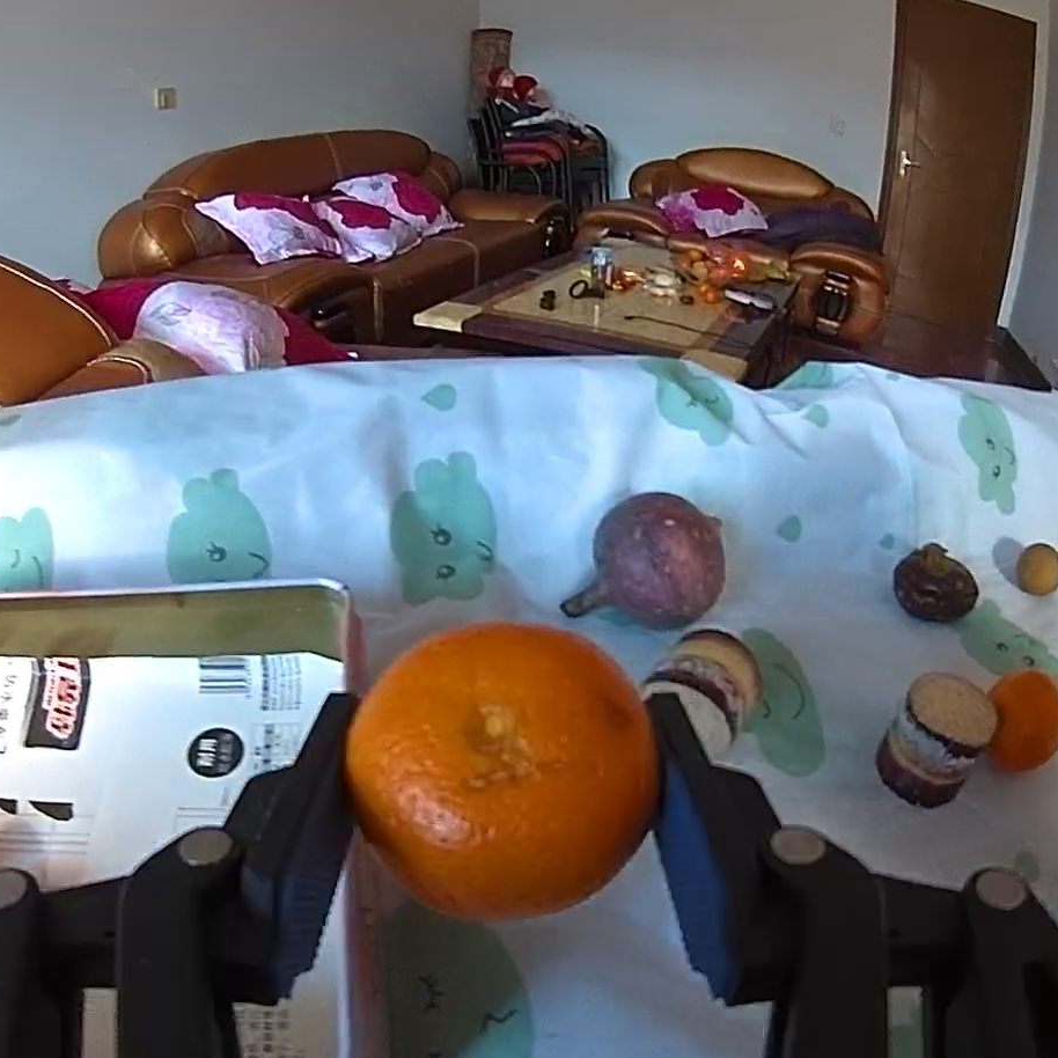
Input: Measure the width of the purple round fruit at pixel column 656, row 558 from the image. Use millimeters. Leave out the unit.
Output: 48
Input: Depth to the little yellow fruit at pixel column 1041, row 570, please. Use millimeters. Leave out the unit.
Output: 268
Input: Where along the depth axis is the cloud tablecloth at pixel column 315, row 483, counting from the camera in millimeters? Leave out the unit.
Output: 266
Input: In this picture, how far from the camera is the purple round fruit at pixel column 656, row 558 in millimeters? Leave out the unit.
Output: 235
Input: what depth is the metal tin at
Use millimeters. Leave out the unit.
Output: 198
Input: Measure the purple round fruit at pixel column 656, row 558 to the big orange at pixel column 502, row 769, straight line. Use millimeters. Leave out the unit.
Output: 158
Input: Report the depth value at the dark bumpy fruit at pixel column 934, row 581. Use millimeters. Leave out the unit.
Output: 255
